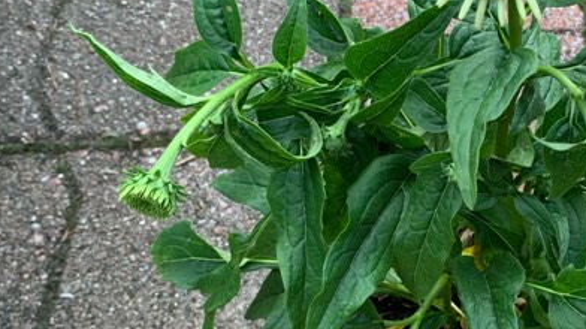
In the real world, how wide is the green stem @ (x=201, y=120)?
0.6 centimetres.
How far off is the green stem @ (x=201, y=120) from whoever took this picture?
85.1 centimetres.
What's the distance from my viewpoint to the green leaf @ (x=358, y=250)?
97.0 centimetres.
